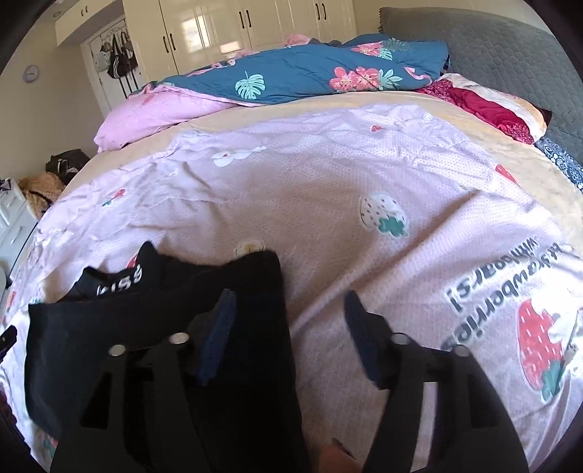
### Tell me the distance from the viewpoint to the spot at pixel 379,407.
10.9 cm

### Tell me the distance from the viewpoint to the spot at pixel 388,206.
22.6 cm

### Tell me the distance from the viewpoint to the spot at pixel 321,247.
20.6 cm

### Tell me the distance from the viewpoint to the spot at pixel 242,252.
22.0 cm

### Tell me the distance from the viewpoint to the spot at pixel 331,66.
57.8 cm

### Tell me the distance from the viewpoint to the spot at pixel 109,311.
17.7 cm

